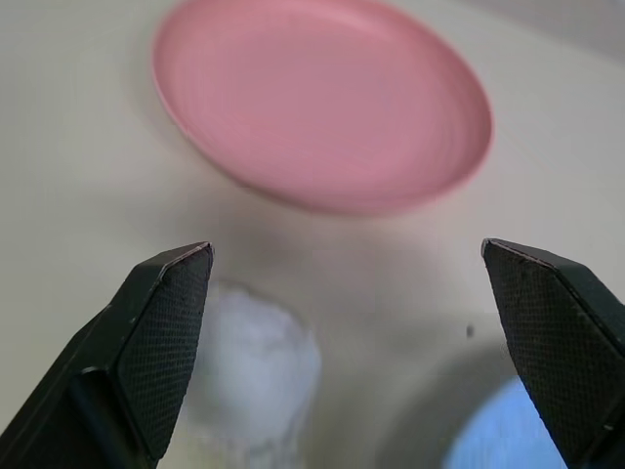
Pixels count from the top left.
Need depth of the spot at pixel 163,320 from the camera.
around 0.072 meters

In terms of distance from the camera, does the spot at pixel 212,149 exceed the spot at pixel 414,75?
no

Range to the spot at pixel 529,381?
around 0.081 meters

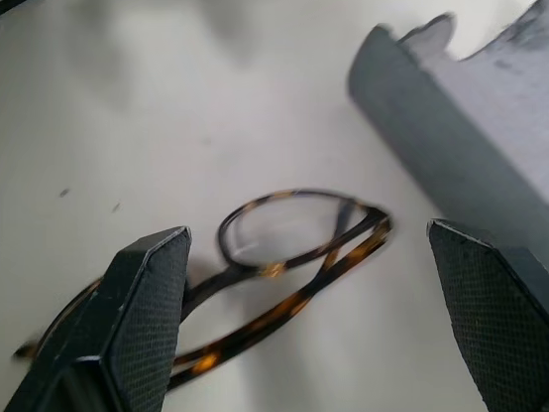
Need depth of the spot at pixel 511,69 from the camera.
around 0.200 meters

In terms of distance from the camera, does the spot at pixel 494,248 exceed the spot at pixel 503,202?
no

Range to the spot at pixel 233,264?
around 0.153 meters

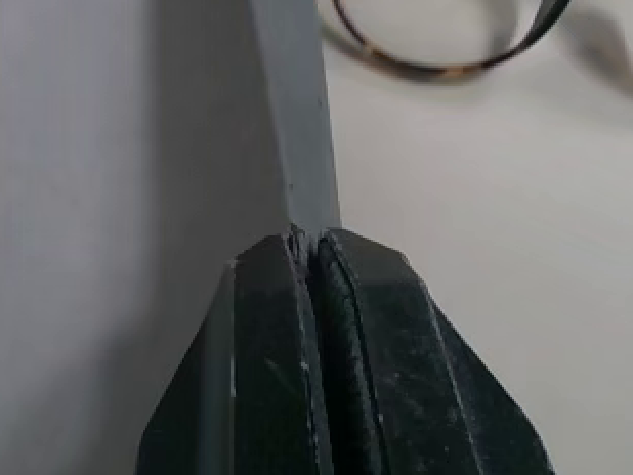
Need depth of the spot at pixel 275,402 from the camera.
around 0.066 meters

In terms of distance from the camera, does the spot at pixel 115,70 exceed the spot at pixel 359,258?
yes

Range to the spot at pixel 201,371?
around 0.070 meters

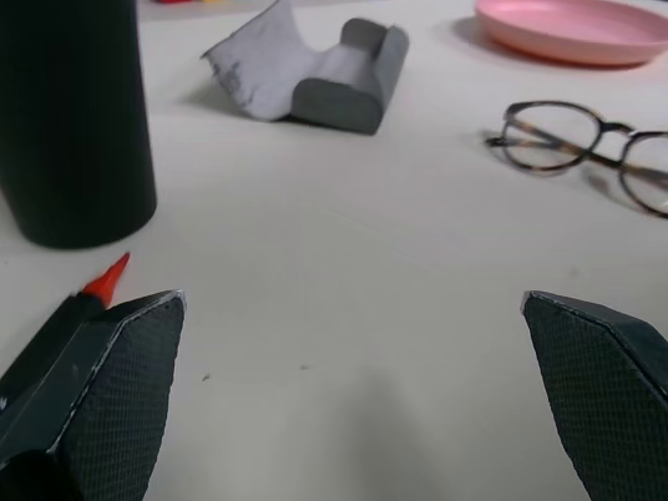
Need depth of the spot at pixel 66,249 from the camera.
around 0.202 meters

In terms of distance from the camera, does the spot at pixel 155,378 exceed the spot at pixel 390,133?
no

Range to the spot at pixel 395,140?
around 0.308 meters

